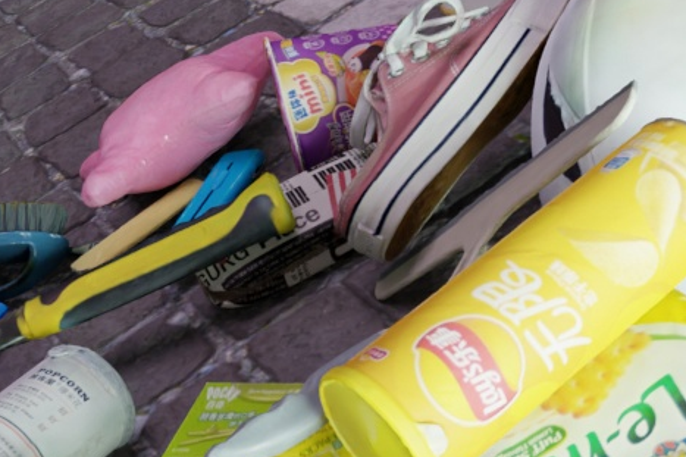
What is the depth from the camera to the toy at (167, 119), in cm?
103.9
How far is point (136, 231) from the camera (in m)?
0.966
